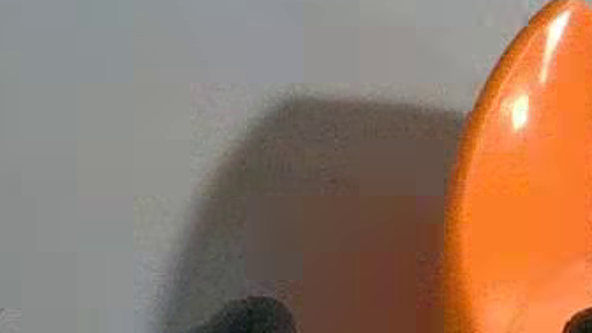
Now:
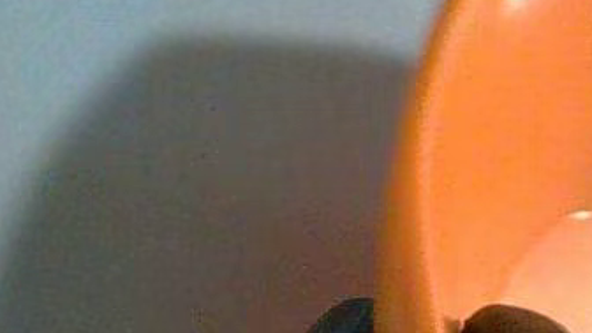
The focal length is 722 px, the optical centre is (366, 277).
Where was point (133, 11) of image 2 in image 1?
[313, 68]
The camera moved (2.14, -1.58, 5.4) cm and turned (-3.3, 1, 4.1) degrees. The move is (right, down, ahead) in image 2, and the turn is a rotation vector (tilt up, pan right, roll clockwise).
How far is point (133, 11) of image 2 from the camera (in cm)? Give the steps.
Same point in image 1: (313, 68)
Lens distortion: small
With the camera's turn undone = (313, 68) rotated by (3.3, -1, -4.1) degrees = (283, 27)
Parallax in x = 283 - 133 = 150 px
Pixels from centre = 283 - 366 = -83 px
Depth = (focal length × move right - pixels from centre × move ahead) / parallax = (722 × 2.14 - (-83) × 5.4) / 150 = (1545.08 - (-448.2)) / 150 = 1993.28 / 150 = 13.3 cm
